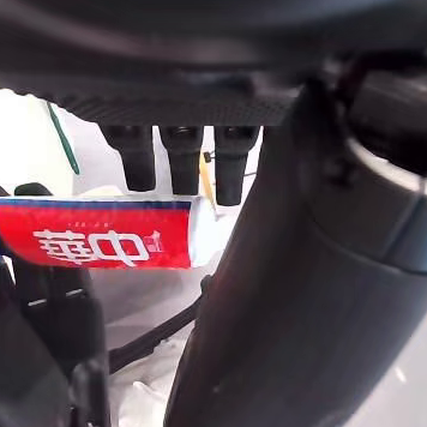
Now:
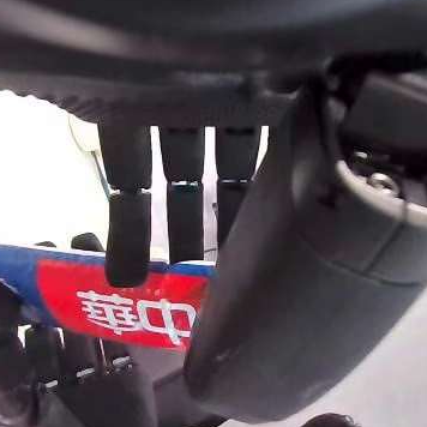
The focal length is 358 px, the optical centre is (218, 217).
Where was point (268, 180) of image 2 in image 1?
on the gripper
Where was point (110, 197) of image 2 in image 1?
moved
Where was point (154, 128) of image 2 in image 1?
on the gripper
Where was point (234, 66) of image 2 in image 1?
on the gripper
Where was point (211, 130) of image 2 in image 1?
on the gripper
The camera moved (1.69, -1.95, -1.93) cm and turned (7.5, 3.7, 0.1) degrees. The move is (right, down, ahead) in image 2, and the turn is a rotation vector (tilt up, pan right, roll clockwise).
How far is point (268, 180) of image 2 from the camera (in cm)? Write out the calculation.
In image 1: it moves with the camera, so can't triangulate
Estimated depth ≈ 14.0 cm
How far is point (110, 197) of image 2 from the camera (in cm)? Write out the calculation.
In image 1: it moved, so can't triangulate
Estimated depth ≈ 5.4 cm
